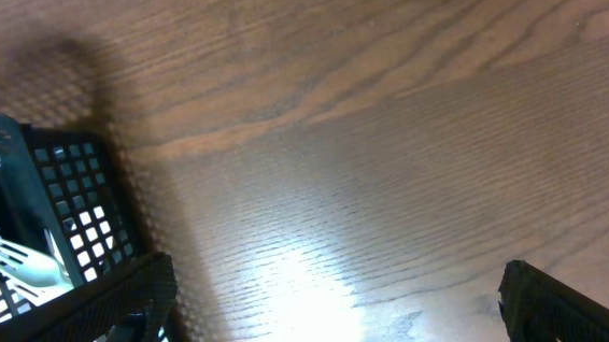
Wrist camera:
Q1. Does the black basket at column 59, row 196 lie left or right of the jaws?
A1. left

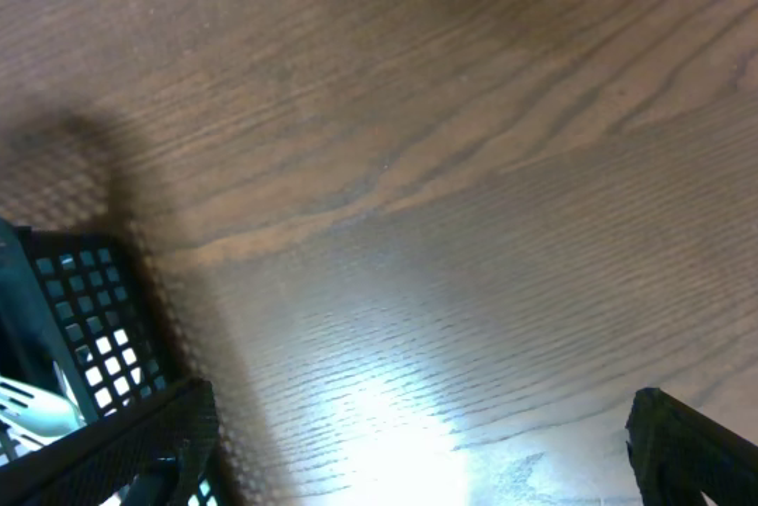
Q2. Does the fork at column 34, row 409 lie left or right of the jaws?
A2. left

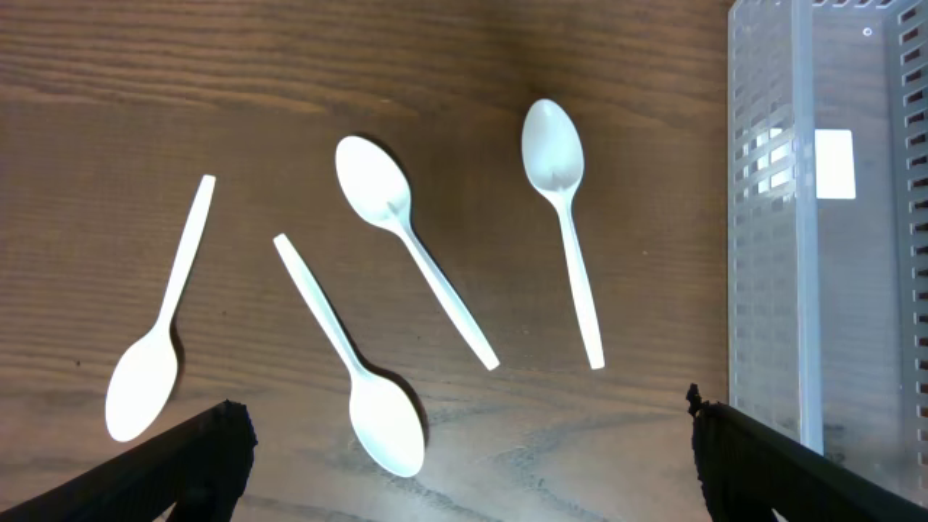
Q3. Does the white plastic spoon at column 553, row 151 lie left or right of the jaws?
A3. right

